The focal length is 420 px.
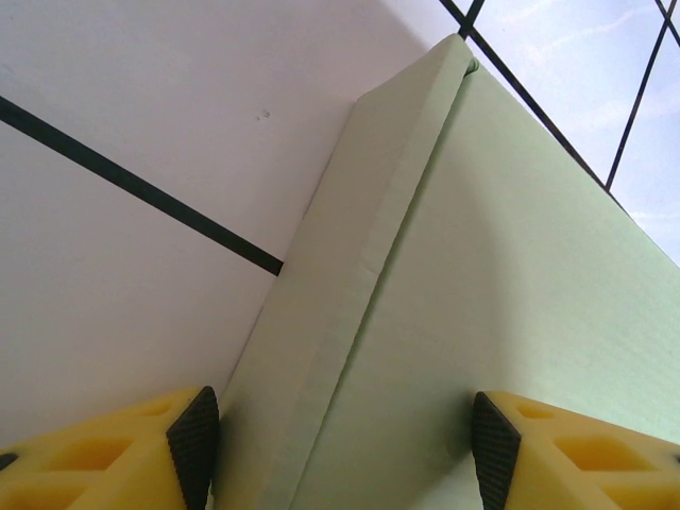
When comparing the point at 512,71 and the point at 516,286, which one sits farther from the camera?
the point at 512,71

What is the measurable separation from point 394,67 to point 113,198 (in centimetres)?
8.5

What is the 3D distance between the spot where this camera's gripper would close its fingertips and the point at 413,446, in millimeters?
17

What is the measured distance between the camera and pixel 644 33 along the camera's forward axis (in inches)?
7.58

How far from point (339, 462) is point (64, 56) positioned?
9.5 centimetres

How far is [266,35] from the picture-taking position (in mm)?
104

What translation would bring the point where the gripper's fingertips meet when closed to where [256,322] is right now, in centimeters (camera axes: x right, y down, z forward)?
(-2.2, -1.8, 1.2)

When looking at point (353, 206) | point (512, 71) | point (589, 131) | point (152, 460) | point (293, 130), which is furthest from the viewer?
point (589, 131)

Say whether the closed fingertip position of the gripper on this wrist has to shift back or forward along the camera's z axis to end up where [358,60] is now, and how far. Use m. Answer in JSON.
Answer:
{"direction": "forward", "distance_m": 0.023}

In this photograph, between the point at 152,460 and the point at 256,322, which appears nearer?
the point at 152,460

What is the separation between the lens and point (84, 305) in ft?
0.285

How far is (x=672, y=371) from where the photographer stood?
13.6cm

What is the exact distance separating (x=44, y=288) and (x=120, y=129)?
3.6 cm

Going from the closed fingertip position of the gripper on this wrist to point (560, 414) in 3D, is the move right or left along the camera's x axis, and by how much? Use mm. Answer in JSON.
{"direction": "right", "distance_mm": 40}

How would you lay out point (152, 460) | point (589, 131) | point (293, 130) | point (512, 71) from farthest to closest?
point (589, 131) > point (512, 71) > point (293, 130) > point (152, 460)

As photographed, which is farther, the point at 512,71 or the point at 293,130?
the point at 512,71

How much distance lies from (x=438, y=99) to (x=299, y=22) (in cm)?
5.0

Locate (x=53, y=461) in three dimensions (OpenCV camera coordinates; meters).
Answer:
(-0.044, 0.032, 0.064)

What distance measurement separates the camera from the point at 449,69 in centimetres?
8.2

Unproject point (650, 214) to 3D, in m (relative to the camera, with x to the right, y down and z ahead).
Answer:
(0.153, -0.021, 0.203)

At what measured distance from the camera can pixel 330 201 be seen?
9.9 centimetres

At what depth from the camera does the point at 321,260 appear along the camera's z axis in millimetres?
88

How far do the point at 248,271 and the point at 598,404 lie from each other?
0.340 ft

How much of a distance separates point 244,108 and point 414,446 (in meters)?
0.085

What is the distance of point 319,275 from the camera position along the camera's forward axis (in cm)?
8.5

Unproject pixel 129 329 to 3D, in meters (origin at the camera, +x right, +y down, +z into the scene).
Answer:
(-0.046, 0.016, 0.091)

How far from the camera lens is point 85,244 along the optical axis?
86 millimetres
